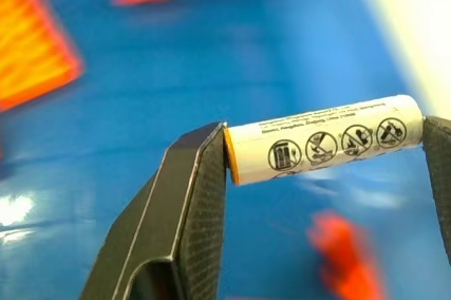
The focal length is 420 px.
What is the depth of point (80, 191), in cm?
16.1
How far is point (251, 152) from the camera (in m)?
0.096
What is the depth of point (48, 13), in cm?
20.1
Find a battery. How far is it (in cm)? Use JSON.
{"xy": [308, 142], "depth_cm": 9.9}
